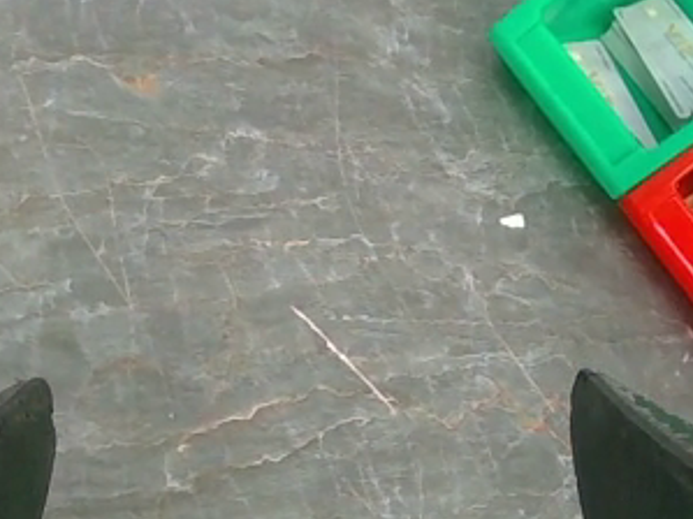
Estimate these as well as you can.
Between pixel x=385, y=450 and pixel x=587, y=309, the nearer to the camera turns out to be pixel x=385, y=450.
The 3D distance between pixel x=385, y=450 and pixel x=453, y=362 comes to 61 mm.
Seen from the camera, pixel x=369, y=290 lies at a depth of 446 mm.
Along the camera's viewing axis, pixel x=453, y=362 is 446 mm out.
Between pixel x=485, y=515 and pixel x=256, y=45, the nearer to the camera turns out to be pixel x=485, y=515.
